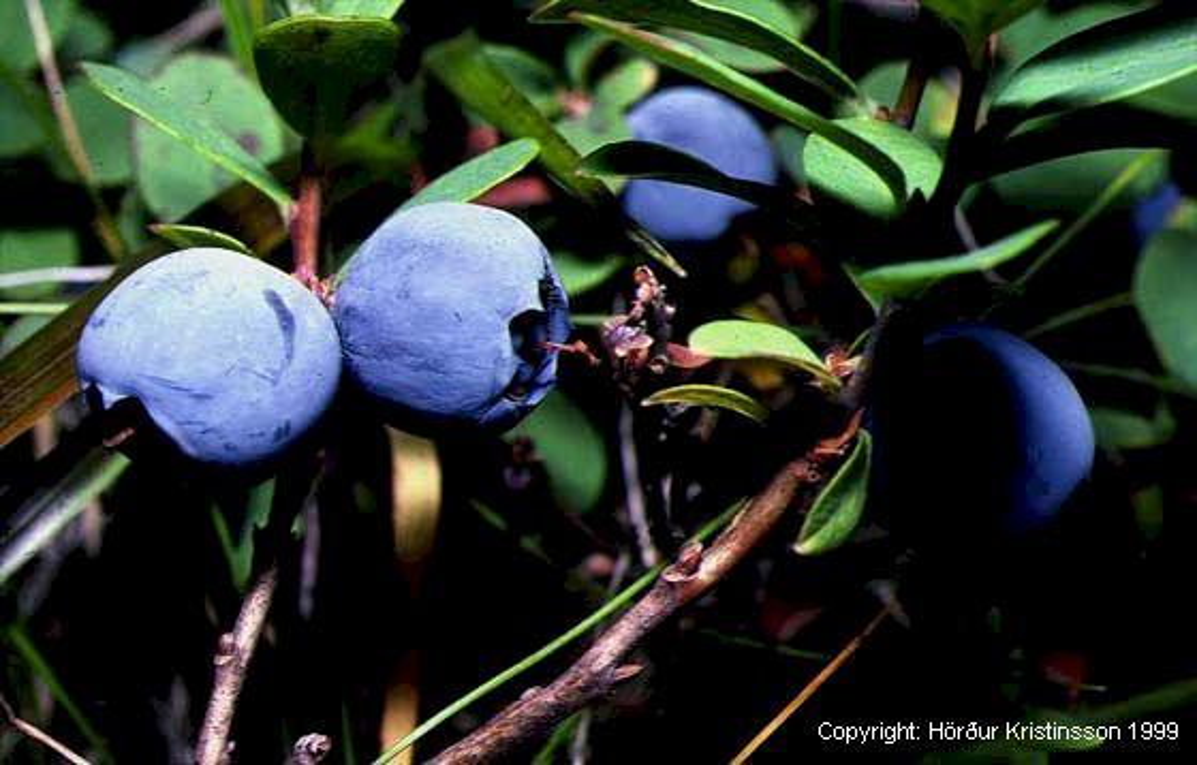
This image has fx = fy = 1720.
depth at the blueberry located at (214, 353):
6 centimeters
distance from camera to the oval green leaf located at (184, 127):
7 centimeters
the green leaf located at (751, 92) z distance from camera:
6 centimeters
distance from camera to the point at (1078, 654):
8 centimeters
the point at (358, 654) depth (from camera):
8 centimeters
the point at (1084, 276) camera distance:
9 centimeters
